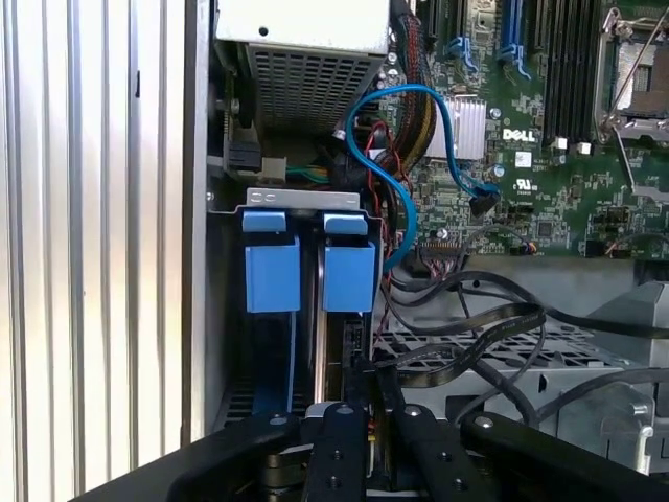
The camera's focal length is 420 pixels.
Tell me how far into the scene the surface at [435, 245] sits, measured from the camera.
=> ~30.9 centimeters
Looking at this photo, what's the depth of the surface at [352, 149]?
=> ~19.9 centimeters
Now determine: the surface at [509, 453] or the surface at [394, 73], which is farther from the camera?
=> The surface at [394, 73]
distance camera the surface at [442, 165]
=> ~30.6 centimeters
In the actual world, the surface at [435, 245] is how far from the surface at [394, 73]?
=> ~12.4 centimeters
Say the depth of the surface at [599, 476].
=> ~8.0 centimeters
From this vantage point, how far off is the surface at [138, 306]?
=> ~30.1 centimeters
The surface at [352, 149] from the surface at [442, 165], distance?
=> ~12.9 centimeters
